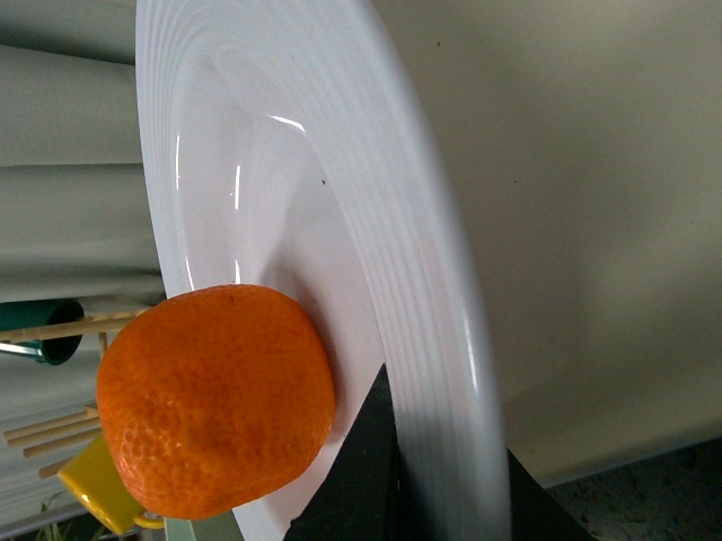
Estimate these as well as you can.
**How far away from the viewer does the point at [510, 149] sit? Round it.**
10 centimetres

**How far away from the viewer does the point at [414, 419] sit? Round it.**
7 centimetres

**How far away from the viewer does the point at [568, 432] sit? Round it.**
10 centimetres

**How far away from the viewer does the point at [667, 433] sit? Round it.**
8 centimetres

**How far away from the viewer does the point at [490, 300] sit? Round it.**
11 centimetres

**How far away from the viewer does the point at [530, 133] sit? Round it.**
9 centimetres

